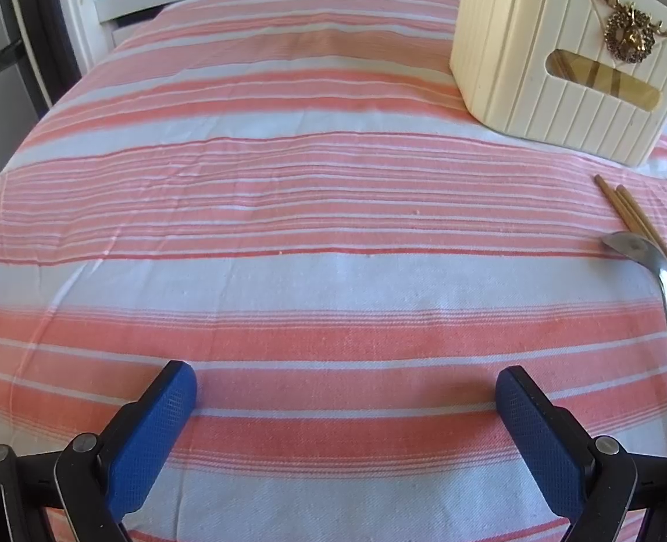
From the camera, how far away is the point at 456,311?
0.411ft

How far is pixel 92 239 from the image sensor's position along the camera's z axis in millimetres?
145

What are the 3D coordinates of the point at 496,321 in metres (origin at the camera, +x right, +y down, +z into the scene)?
(0.060, 0.019, 0.122)

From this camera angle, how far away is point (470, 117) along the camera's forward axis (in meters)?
0.204

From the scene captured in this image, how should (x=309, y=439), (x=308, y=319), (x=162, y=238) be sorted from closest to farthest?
1. (x=309, y=439)
2. (x=308, y=319)
3. (x=162, y=238)

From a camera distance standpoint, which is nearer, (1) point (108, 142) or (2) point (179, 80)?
(1) point (108, 142)

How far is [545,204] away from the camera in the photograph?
0.158 metres

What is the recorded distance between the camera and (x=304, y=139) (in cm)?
18.3

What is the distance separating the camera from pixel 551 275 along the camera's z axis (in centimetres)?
13.4

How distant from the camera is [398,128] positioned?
0.191 metres

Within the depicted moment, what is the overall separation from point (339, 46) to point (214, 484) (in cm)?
31.4

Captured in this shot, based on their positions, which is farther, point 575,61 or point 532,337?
point 575,61

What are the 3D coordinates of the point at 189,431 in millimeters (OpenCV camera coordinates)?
(-46, 51, 99)

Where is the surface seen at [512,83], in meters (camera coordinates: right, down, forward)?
(0.103, -0.109, 0.170)

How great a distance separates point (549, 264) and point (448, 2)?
1.681 feet

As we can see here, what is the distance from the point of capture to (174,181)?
0.166 m

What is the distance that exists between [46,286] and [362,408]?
0.150 metres

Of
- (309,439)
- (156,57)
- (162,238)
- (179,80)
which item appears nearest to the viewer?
(309,439)

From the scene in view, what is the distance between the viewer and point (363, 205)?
155mm

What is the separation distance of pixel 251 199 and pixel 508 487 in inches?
6.00

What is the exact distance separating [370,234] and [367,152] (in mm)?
56

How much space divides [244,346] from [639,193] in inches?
9.91

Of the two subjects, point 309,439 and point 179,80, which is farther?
point 179,80
